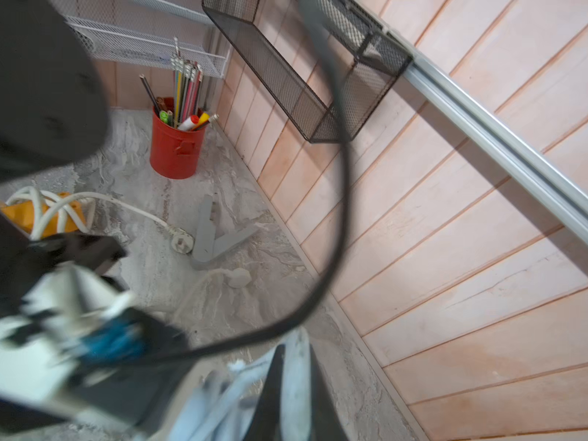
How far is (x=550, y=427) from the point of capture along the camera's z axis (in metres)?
0.334

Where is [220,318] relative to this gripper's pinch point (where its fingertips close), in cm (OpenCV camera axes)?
(-11.8, 9.5, 29.9)

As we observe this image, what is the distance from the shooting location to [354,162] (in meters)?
0.455

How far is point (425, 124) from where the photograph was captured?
36.4 centimetres

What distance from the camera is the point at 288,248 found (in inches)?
21.28

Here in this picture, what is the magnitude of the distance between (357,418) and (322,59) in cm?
57.4

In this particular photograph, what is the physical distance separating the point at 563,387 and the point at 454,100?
37.2cm

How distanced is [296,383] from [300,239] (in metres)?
0.516

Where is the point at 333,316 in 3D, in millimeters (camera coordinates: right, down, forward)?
(79, 177, 492)

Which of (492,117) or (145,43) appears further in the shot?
(145,43)

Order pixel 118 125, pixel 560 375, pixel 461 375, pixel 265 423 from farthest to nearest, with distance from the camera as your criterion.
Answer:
pixel 118 125, pixel 461 375, pixel 560 375, pixel 265 423

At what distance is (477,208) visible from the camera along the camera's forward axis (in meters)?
0.344

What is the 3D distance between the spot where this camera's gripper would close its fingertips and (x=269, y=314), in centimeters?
35.7

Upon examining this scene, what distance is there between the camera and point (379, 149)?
1.372 ft

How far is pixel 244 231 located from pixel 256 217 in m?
0.070

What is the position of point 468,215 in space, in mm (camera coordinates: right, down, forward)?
(252, -7, 354)

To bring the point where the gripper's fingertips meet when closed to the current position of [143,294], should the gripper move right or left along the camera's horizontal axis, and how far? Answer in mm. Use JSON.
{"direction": "left", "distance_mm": 223}

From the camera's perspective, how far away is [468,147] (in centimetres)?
33.5

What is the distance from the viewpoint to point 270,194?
0.625 metres

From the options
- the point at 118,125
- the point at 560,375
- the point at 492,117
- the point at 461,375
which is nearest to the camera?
the point at 492,117

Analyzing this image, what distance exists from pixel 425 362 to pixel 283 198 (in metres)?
0.417

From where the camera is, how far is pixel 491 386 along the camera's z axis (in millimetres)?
375

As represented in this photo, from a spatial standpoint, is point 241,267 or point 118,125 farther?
point 118,125

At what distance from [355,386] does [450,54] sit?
1.627 feet

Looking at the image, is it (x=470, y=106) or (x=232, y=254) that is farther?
(x=232, y=254)

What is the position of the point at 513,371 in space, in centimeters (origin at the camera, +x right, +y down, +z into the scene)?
(31.5, 20.1, 35.3)

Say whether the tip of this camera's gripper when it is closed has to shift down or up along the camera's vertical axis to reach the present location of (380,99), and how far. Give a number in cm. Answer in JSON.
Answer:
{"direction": "up", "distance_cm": 20.9}
